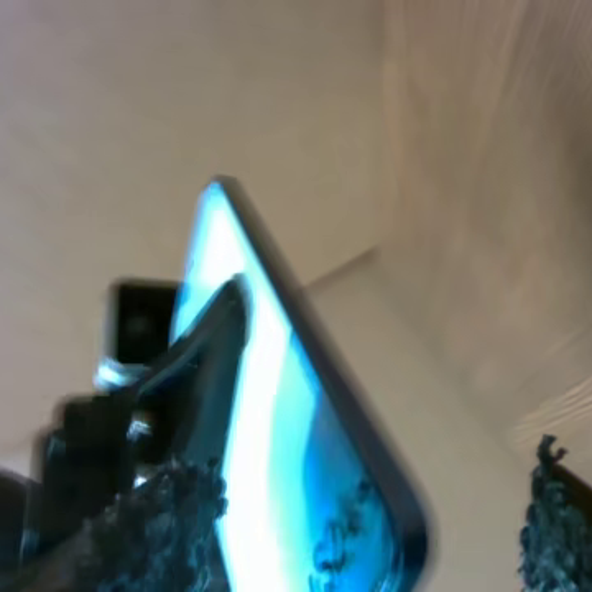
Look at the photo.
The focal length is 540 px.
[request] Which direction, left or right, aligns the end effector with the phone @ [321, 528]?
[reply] left
